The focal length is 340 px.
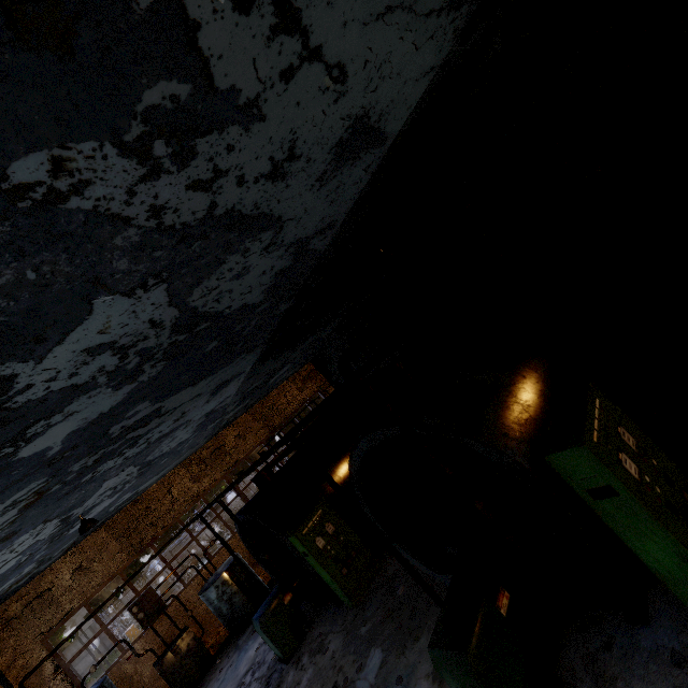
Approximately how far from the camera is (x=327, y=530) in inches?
376

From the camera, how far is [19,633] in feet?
38.5

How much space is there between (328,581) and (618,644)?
6.77 m

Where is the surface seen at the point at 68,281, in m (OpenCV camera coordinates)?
(-2.45, -0.56, 3.06)

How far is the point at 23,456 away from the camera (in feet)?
16.1

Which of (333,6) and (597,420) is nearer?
(333,6)

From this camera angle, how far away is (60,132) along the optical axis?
6.95 ft

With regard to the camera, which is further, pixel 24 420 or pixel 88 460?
pixel 88 460

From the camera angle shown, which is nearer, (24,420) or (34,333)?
(34,333)

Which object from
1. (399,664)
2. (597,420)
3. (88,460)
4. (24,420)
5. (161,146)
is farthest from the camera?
(88,460)

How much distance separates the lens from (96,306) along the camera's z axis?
3.59 metres

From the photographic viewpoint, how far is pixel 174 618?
45.3ft

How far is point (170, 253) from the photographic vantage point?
3.79 m

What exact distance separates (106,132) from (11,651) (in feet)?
57.8

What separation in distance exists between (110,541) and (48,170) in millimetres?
16835

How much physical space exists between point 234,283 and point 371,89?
10.7 ft

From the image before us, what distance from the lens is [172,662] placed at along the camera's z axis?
40.8 ft

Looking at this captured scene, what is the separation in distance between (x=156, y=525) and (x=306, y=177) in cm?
1652

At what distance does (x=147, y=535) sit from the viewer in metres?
14.8

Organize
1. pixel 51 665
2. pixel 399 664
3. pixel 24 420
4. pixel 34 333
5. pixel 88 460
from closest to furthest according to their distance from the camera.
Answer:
pixel 34 333
pixel 24 420
pixel 399 664
pixel 88 460
pixel 51 665

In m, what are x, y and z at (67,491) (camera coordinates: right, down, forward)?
(-6.10, 3.26, 7.58)

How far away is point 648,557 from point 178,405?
9021mm

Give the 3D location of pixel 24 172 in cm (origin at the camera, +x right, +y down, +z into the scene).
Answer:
(-199, -107, 214)
